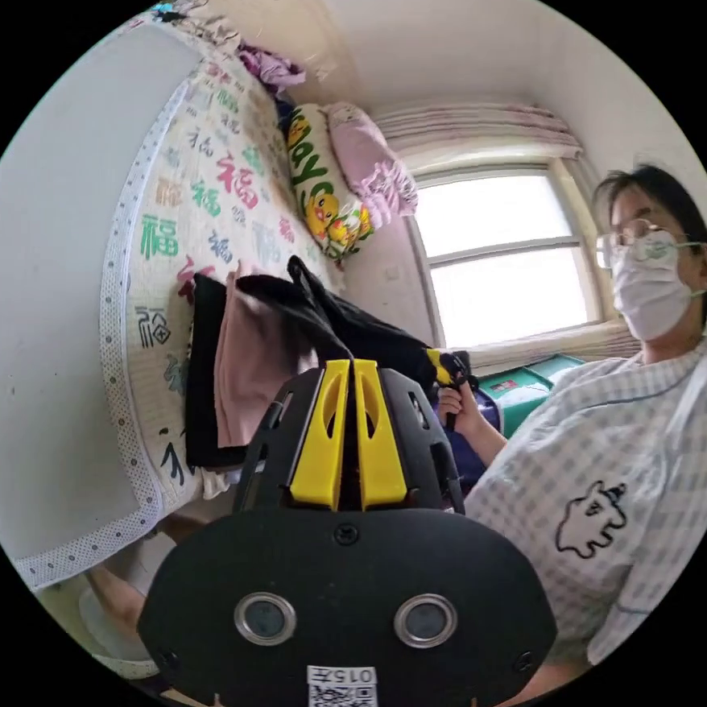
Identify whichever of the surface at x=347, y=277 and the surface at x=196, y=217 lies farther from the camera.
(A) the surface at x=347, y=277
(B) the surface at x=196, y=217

A

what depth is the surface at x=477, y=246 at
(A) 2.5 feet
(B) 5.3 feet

B

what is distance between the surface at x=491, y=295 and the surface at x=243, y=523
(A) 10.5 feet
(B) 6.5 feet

B

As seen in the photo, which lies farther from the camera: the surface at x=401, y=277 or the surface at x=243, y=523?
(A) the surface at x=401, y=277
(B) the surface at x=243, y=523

A

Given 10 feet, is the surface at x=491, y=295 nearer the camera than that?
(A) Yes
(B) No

A

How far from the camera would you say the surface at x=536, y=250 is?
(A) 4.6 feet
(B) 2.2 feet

A

